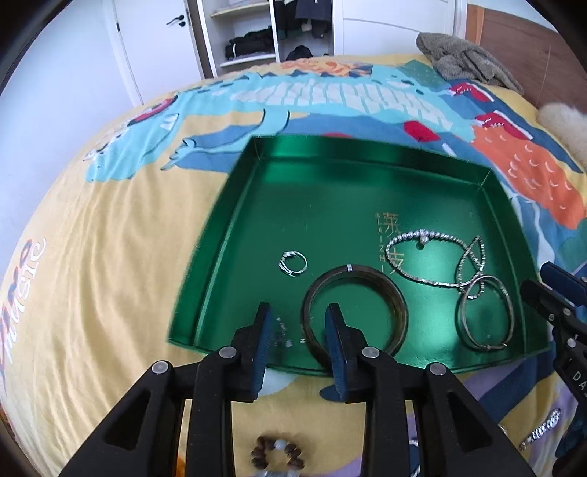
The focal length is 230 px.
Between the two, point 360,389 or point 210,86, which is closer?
point 360,389

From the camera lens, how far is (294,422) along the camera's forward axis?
0.374 ft

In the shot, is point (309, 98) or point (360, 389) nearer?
point (360, 389)

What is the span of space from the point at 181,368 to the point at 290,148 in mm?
231

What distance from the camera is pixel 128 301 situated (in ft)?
0.54

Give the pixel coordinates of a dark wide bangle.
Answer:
[397,304]

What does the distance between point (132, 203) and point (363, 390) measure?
31.6cm

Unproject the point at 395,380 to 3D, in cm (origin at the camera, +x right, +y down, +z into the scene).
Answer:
(3.2, 4.3, 6.1)

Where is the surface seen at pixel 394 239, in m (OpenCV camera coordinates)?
(0.081, -0.009, 0.179)

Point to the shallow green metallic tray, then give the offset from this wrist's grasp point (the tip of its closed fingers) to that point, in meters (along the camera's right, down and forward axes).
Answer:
(234, 205), offset (-0.059, -0.077, 0.073)

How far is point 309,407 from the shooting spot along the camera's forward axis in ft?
0.39

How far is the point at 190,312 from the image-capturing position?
0.465 ft

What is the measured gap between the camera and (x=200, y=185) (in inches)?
9.19

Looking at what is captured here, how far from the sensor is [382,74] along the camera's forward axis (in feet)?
1.57

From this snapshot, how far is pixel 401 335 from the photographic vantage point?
0.13 m

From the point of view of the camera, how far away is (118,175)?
28.3 centimetres

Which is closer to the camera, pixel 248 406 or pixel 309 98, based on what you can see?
pixel 248 406

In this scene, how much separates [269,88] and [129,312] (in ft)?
1.62

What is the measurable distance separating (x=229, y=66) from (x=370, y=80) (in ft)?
3.75
